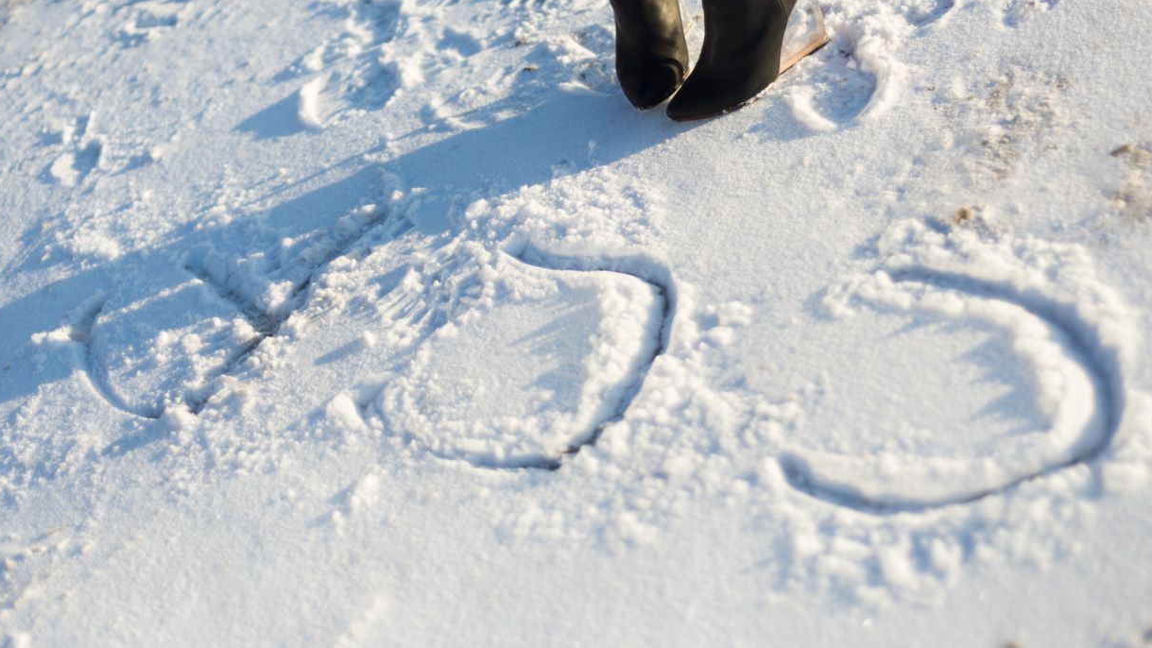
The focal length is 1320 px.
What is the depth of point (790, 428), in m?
1.15
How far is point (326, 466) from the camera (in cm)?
125.8
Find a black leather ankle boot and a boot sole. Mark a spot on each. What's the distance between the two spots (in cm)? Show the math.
Black leather ankle boot: at (742, 18), depth ≈ 140.5 cm
Boot sole: at (789, 59), depth ≈ 150.0 cm
Difference in the image plane ≈ 7.5 cm
Depth difference = 150.0 - 140.5 = 9.5 cm
Straight-line distance = sqrt(difference in the image plane^2 + depth difference^2) = sqrt(7.5^2 + 9.5^2) = 12.1 cm
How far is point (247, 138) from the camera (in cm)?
171.7
